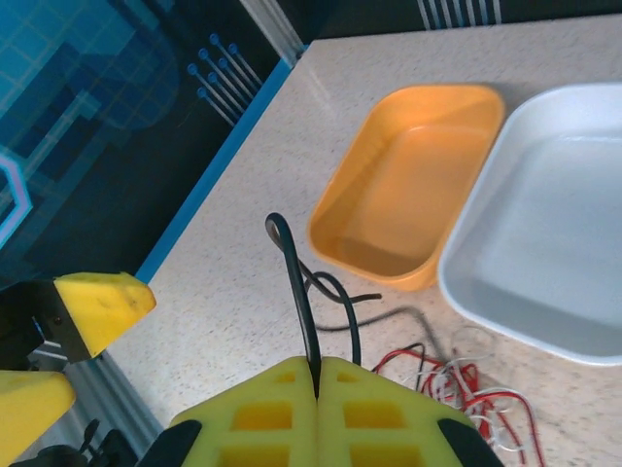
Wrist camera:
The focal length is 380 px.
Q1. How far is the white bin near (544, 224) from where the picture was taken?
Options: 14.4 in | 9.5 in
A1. 14.4 in

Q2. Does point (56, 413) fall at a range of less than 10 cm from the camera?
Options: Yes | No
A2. No

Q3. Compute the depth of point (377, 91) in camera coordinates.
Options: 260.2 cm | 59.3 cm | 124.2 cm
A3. 59.3 cm

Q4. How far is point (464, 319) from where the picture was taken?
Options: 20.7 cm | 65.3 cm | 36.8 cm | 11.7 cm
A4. 36.8 cm

